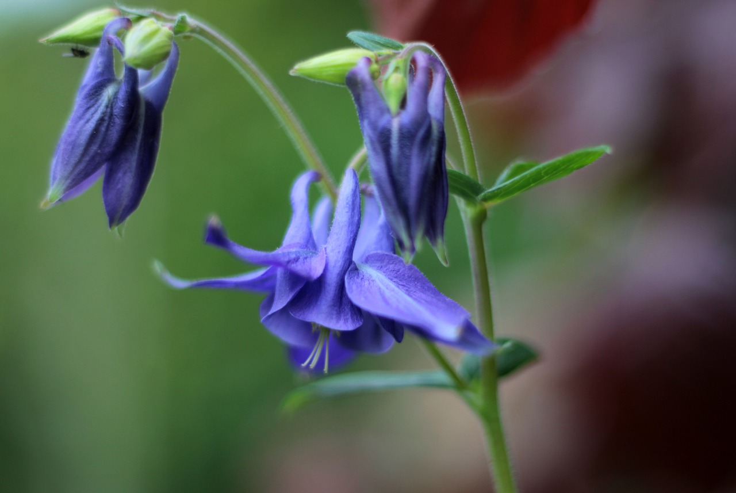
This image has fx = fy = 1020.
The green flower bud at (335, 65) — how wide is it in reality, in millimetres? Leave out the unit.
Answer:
5
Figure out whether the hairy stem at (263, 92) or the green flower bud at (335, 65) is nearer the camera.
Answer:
green flower bud
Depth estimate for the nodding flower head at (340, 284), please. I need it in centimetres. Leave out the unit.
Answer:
16.5
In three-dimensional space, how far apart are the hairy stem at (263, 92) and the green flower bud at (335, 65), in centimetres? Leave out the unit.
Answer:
3.7
